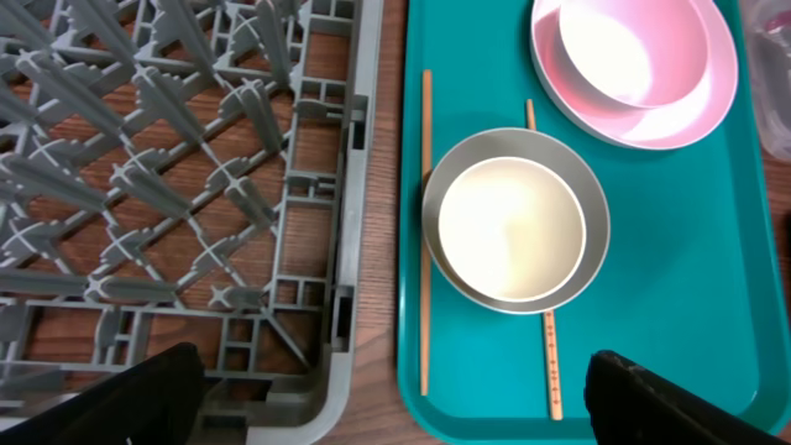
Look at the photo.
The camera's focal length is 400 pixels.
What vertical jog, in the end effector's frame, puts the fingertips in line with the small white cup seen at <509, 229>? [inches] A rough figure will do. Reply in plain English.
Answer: The gripper's vertical error to the small white cup seen at <509, 229>, expressed in its own frame, is 1 inch down.
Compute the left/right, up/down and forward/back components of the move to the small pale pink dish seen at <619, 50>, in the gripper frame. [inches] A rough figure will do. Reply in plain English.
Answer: Measured from the fingertips in the end effector's frame, the small pale pink dish seen at <619, 50> lies 8 inches right, 2 inches up and 12 inches forward.
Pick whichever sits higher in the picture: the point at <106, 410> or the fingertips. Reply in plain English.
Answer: The fingertips are higher in the picture.
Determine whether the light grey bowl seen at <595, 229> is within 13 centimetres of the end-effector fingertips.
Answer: No
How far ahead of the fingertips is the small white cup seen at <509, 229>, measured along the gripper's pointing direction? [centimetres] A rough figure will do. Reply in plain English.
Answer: The small white cup seen at <509, 229> lies ahead of the gripper tips, along the gripper axis, by 12 centimetres.
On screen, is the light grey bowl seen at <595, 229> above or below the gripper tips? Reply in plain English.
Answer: The light grey bowl seen at <595, 229> appears above the gripper tips in the photo.
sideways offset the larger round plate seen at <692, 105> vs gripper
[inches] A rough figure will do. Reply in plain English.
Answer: The left/right gap between the gripper fingers and the larger round plate seen at <692, 105> measures 10 inches right.
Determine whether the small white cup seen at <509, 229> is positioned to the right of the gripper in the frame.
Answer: Yes
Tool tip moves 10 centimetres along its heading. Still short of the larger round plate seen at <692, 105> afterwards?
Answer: Yes
